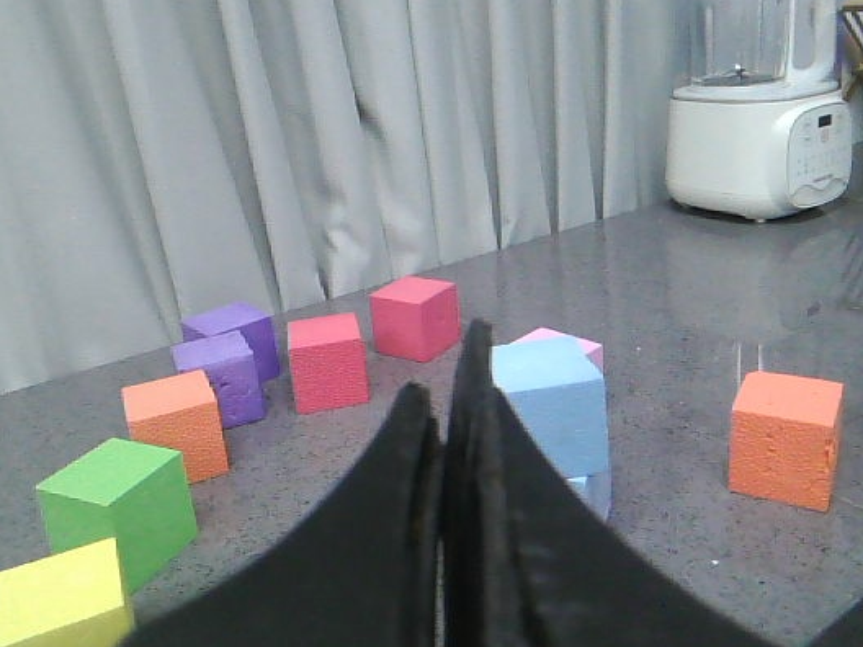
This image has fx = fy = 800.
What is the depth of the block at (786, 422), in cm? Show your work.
Actual span ≈ 8.1 cm
Endpoints: (775, 499), (793, 376)
Span in pixels = √((793 − 775)² + (499 − 376)²) = 124 px
Distance = focal length × actual span / span in pixels = 800 × 8.1 / 124 = 52.3 cm
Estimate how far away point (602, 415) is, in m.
0.442
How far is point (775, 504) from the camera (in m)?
0.509
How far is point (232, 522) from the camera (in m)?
0.537
